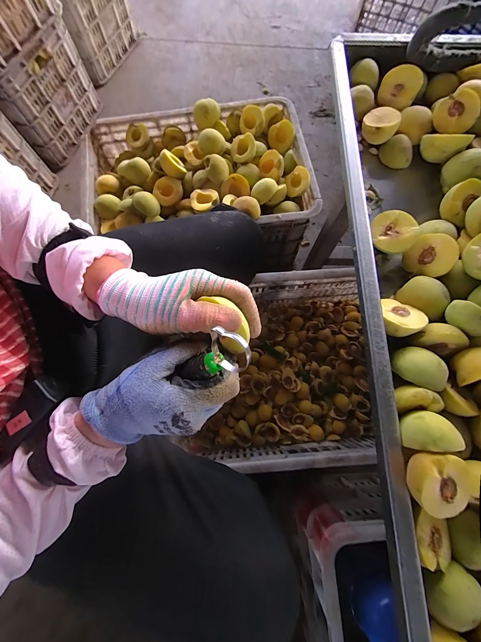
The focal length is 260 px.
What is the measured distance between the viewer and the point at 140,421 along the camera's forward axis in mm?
215

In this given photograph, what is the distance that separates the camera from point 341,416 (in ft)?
1.80

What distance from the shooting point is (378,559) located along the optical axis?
0.45 meters

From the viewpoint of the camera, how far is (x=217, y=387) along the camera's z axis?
0.680ft

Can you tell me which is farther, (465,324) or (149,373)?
(465,324)

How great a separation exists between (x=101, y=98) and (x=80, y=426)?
1.33 metres

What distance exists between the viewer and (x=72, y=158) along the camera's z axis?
0.95m

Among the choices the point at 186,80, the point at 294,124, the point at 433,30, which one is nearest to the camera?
the point at 433,30

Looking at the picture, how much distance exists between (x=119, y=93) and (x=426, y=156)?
1183mm

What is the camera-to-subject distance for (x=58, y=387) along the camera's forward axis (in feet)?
0.82

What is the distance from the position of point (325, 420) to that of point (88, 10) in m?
1.49

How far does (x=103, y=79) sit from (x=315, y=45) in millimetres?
880

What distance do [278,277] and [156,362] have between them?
36.3 cm

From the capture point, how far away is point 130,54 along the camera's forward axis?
1.07m

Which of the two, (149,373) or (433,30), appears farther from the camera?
(433,30)

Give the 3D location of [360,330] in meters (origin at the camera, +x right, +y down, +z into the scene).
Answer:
(0.274, 0.021, 0.594)

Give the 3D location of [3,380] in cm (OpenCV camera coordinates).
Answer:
(-20.3, 5.1, 22.2)

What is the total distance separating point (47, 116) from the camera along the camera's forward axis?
2.696 ft

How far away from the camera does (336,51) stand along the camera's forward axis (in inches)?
17.22

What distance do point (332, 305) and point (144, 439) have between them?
20.06 inches

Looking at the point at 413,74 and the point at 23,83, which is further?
the point at 23,83

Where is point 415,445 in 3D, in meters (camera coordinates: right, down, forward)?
(0.185, 0.132, 0.275)

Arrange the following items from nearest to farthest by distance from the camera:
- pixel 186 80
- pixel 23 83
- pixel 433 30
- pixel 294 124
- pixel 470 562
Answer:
1. pixel 470 562
2. pixel 433 30
3. pixel 294 124
4. pixel 23 83
5. pixel 186 80
